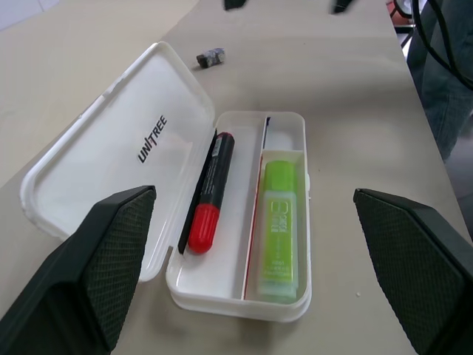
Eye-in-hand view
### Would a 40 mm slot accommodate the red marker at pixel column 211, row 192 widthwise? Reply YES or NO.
YES.

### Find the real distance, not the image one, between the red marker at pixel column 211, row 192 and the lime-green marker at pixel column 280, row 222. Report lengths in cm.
Approx. 5.6 cm.

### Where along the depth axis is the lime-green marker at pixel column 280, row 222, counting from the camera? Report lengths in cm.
Approx. 19.9 cm.

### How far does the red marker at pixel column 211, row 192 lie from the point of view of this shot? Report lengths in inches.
Approx. 8.6 in.

